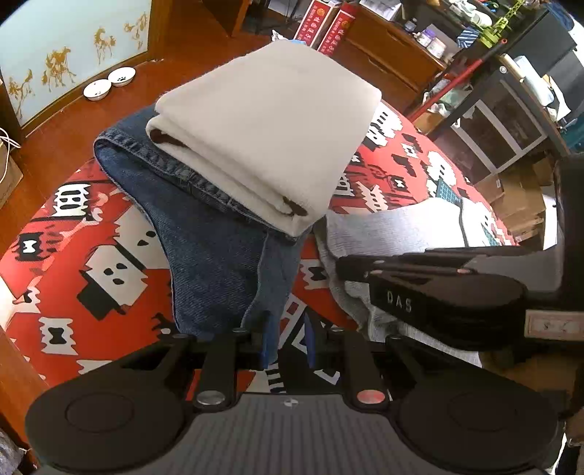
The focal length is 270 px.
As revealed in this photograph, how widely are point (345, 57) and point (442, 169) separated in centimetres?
114.1

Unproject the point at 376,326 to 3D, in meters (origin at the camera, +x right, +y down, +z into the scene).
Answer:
(0.071, 0.061, 0.218)

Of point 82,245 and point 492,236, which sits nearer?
point 82,245

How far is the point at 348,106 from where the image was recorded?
8.61 inches

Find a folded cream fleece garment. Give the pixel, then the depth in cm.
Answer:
(263,135), 17.0 cm

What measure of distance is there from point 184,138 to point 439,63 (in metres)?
1.29

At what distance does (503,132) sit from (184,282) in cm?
164.9

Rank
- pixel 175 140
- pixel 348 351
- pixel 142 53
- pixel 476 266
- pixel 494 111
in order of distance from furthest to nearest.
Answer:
pixel 494 111 → pixel 142 53 → pixel 175 140 → pixel 476 266 → pixel 348 351

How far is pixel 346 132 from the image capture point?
0.667 feet

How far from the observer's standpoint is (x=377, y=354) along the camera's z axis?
0.289 ft

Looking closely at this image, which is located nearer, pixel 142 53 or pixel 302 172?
pixel 302 172

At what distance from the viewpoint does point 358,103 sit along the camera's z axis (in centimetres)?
22.8

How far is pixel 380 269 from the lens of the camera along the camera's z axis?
0.521 ft

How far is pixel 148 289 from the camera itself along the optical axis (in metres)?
0.17

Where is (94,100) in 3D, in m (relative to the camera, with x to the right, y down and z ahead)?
(-0.801, -0.626, 0.748)

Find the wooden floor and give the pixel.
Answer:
[62, 135]

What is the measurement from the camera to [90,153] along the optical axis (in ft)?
2.31

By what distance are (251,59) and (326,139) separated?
0.366ft

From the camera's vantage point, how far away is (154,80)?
88.4 centimetres
